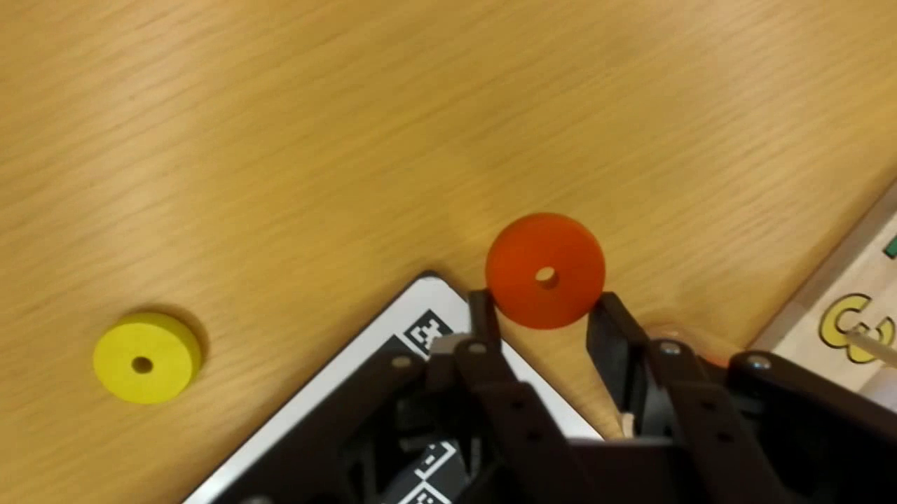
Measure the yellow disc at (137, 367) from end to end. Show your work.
Actual size ≈ 3.8 cm
Edges: (112, 392), (182, 323)
Apparent size = √((182 − 112)² + (392 − 323)²) = 98 px
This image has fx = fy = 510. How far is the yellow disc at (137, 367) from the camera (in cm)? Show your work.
Depth = focal length × actual size ÷ apparent size = 510 × 3.8 ÷ 98 = 19.8 cm
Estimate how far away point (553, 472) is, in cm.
7.8
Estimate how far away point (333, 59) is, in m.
0.183
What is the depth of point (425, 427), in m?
0.118
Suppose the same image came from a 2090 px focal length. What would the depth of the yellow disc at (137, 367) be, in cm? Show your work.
Depth = focal length × actual size ÷ apparent size = 2090 × 3.8 ÷ 98 = 81.0 cm
